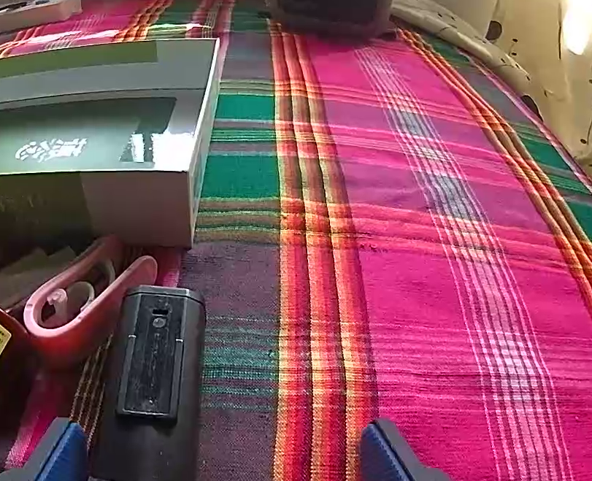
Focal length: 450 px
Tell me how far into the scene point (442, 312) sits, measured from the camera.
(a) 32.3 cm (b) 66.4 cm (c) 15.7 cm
c

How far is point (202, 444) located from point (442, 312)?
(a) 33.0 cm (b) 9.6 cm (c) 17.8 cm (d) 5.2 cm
b

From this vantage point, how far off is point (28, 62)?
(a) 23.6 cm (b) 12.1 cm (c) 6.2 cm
a

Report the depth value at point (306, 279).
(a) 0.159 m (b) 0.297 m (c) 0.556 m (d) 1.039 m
a

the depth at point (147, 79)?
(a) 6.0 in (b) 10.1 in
b

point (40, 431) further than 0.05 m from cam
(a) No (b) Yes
b

